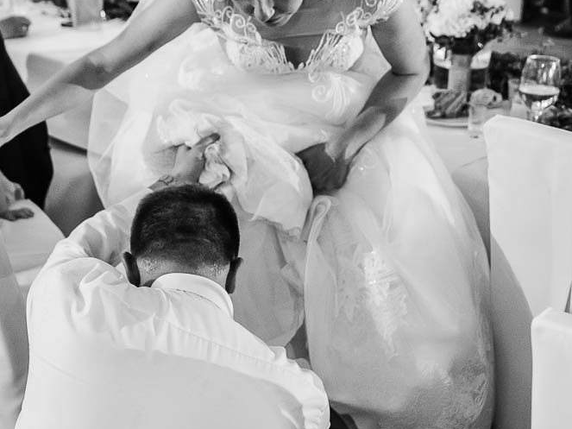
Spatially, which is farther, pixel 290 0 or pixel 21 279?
pixel 21 279

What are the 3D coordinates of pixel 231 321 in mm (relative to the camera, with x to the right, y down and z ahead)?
(-62, 119, 1057)

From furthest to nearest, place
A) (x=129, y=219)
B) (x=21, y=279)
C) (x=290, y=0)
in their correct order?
(x=21, y=279) → (x=290, y=0) → (x=129, y=219)

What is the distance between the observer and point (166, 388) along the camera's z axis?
987mm

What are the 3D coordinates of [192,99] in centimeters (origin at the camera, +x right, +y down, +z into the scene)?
(-19, -23, 192)

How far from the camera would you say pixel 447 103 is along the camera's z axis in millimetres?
2313

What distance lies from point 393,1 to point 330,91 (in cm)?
21

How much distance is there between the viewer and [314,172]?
1870mm

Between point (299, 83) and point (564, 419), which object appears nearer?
point (564, 419)

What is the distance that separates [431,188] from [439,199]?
3 cm

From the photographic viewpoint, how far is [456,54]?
2409mm

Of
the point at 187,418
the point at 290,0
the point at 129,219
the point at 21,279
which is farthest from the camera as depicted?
the point at 21,279

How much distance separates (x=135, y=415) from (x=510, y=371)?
105 cm

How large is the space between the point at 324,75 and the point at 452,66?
0.62m

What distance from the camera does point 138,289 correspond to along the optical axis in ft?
3.38

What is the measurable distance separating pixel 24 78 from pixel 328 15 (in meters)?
1.54

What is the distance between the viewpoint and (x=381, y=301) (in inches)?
69.6

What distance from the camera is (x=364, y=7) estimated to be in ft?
5.95

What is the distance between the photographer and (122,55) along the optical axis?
6.00 ft

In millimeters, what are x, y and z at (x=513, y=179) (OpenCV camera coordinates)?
(378, -58, 1631)

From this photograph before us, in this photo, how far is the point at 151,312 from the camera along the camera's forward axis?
1012mm

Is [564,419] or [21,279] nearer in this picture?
[564,419]

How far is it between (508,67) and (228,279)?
1.43 meters
